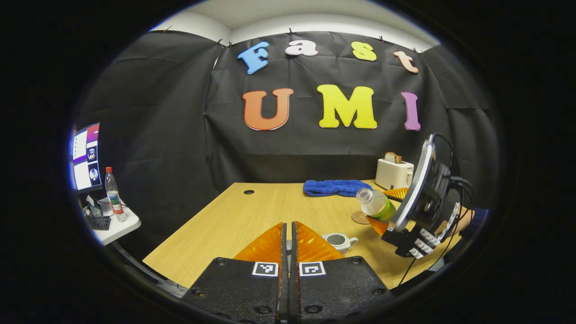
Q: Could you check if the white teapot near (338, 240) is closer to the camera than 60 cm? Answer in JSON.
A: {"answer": true}
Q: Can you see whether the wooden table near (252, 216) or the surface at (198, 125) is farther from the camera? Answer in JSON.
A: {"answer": "surface at (198, 125)"}
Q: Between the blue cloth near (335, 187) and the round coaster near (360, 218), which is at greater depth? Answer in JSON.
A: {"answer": "blue cloth"}
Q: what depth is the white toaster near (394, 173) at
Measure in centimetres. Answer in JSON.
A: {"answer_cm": 52.8}
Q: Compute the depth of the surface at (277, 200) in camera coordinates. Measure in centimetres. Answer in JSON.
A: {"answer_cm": 57.6}
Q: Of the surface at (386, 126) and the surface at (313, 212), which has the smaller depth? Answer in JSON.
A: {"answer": "surface at (313, 212)"}
